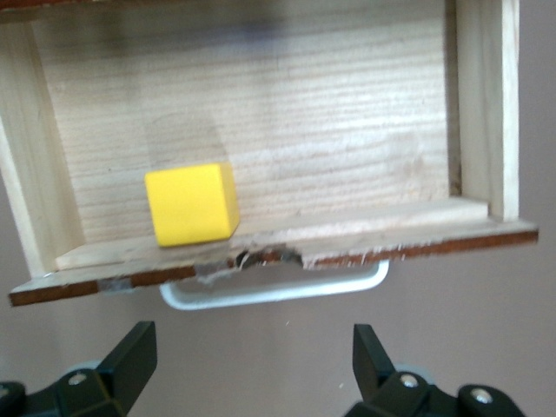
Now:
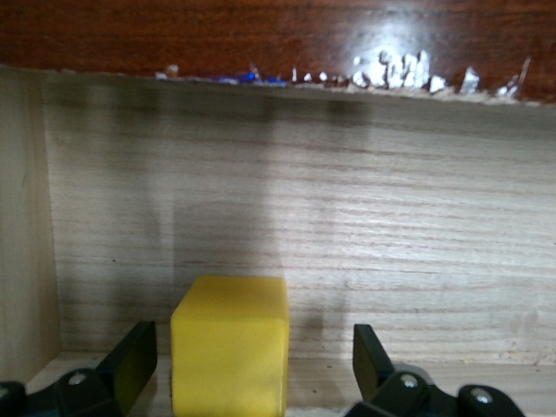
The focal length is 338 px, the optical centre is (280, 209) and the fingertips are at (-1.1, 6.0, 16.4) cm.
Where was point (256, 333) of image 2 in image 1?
[201, 177]
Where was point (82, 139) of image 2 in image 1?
[72, 85]
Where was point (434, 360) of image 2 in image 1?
[353, 209]
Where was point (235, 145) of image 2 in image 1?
[177, 70]
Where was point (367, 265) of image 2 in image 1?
[287, 141]
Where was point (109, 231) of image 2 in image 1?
[103, 148]
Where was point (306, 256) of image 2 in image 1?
[242, 142]
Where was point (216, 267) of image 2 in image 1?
[180, 161]
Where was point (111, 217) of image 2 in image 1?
[102, 138]
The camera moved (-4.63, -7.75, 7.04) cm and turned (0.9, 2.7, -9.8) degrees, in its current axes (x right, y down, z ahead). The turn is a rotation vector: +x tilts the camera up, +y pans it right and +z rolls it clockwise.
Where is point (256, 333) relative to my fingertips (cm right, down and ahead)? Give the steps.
Match in image 1: (201, 177)
Lens distortion: small
Without the rotation = (201, 177) rotated by (-0.9, -2.7, 9.8) degrees = (190, 168)
Shift in y = 168 - 333 = -165 px
Pixels from centre = 168 - 209 = -41 px
Depth = (focal length × move down - pixels from centre × move ahead) / shift = (338 × (-7.75) - (-41) × 7.04) / (-165) = (-2619.5 - (-288.64)) / (-165) = -2330.86 / (-165) = 14.1 cm
Right of the camera = (x - centre x) × depth / focal length = (256 - 280) × 14.1 / 338 = -1.0 cm
Down from the camera = (y - centre y) × depth / focal length = (333 - 209) × 14.1 / 338 = 5.2 cm
From the fingertips = (right, down, depth) - fingertips = (-1.0, 5.2, 14.1) - (-1.1, 6.0, 16.4) = (0.1, -0.8, -2.3) cm
Would the fingertips close on that exact spot? maybe
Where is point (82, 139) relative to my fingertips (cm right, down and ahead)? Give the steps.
Match in image 1: (72, 85)
Lens distortion: small
Without the rotation = (72, 85) rotated by (-0.9, -2.7, 9.8) degrees = (76, 52)
Shift in y = 52 - 139 = -87 px
Pixels from centre = 52 - 209 = -157 px
Depth = (focal length × move down - pixels from centre × move ahead) / shift = (338 × (-7.75) - (-157) × 7.04) / (-87) = (-2619.5 - (-1105.28)) / (-87) = -1514.22 / (-87) = 17.4 cm
Right of the camera = (x - centre x) × depth / focal length = (82 - 280) × 17.4 / 338 = -10.2 cm
Down from the camera = (y - centre y) × depth / focal length = (139 - 209) × 17.4 / 338 = -3.6 cm
From the fingertips = (right, down, depth) - fingertips = (-10.2, -3.6, 17.4) - (-1.1, 6.0, 16.4) = (-9.1, -9.6, 1.0) cm
Would the fingertips close on that exact spot? no
